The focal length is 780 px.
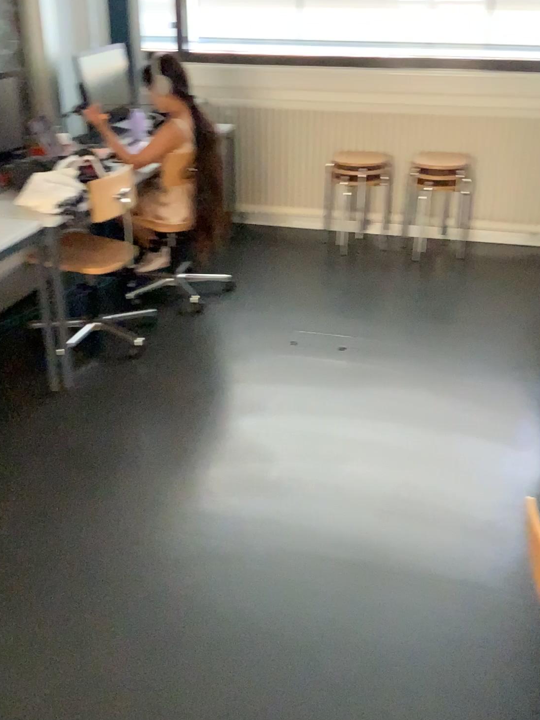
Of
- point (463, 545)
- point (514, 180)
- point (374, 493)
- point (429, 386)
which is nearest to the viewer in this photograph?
point (463, 545)

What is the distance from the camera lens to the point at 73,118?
4123 millimetres

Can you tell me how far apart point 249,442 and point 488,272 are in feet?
7.30

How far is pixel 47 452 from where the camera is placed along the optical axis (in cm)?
286

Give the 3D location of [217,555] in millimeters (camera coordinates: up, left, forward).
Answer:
(-585, 159, 2367)

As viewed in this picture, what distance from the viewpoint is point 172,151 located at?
369 cm

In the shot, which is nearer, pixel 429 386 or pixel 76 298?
pixel 429 386

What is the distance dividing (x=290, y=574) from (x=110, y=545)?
0.56m

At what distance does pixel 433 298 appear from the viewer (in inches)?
165

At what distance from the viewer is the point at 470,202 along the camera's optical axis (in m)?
4.73

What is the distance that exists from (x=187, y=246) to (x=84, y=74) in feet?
3.58

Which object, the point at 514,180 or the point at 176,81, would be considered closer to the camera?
the point at 176,81

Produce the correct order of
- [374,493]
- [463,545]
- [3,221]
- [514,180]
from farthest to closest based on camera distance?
[514,180] > [3,221] > [374,493] > [463,545]

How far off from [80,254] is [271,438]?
3.90 feet

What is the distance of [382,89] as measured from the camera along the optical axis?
4815 mm

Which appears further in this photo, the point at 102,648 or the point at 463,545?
the point at 463,545

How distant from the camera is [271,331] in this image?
3816 millimetres

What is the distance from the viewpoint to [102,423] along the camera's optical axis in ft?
9.97

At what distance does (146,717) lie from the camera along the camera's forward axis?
6.07 ft

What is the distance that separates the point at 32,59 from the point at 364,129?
2055mm

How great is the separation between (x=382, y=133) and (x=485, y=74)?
70cm

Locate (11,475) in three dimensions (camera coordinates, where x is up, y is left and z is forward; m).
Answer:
(-0.40, 0.90, 2.73)

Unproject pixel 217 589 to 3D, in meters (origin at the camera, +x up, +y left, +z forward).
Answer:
(-0.65, 0.15, 2.24)
